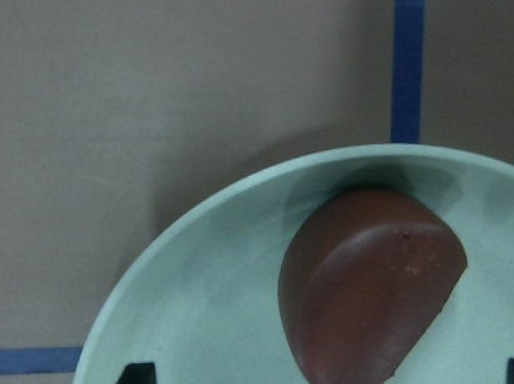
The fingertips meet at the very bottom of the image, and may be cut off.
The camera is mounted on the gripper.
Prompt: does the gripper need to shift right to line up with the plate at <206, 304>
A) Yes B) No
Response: B

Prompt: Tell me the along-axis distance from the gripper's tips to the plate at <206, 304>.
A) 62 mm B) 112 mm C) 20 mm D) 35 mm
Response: D

